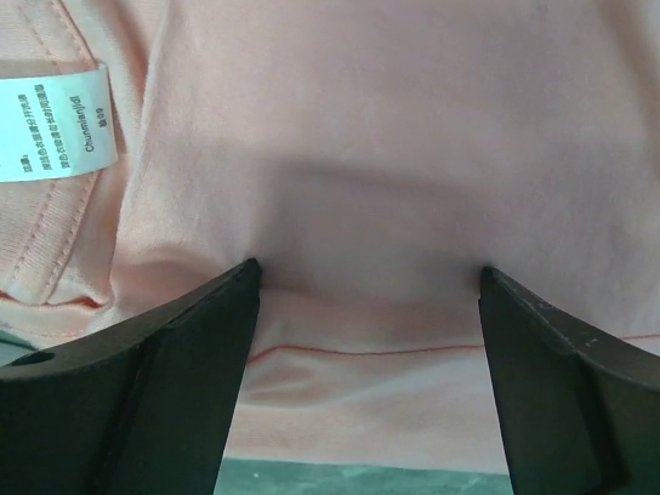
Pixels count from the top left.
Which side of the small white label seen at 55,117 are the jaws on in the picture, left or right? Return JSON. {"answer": "right"}
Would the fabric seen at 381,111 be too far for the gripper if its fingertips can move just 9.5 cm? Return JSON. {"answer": false}
